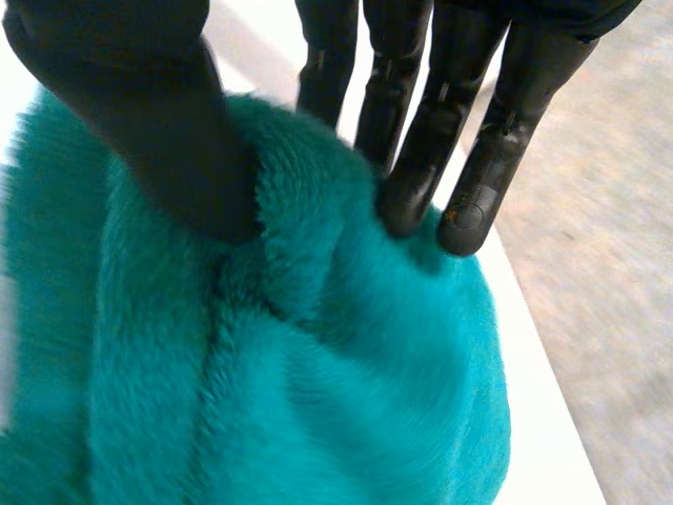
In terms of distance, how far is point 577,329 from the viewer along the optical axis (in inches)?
22.99

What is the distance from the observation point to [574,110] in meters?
0.688

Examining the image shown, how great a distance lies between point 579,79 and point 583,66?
0.024 metres

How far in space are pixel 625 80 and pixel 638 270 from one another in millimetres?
313

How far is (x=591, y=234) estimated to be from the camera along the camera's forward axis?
0.612 meters

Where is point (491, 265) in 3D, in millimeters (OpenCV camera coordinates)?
(229, 24, 597)

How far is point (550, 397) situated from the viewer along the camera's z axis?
531 mm

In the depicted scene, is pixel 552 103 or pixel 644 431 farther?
pixel 552 103

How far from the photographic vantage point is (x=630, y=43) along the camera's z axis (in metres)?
0.662

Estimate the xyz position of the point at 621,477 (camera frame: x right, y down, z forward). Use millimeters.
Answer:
(354, 279, 503)

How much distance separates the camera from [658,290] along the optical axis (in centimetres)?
53.6

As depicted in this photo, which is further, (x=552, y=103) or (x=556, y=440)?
(x=552, y=103)

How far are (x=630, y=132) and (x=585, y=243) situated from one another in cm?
18.4

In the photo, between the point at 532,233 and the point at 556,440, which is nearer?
the point at 556,440

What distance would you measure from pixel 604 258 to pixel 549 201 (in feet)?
0.414

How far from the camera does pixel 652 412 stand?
19.78 inches

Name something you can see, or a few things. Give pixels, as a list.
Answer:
- towel (317, 400)

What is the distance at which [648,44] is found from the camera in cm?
64.3
